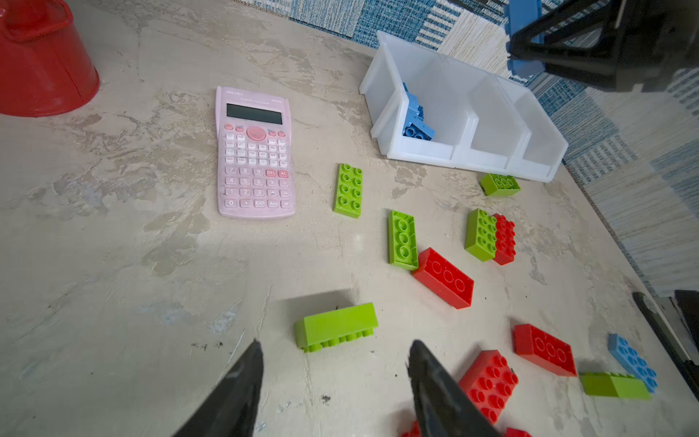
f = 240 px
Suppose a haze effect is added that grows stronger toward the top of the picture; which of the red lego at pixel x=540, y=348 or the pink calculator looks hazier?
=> the pink calculator
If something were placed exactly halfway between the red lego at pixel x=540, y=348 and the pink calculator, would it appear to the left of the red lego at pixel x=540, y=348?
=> yes
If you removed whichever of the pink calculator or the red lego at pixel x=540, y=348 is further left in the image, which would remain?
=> the red lego
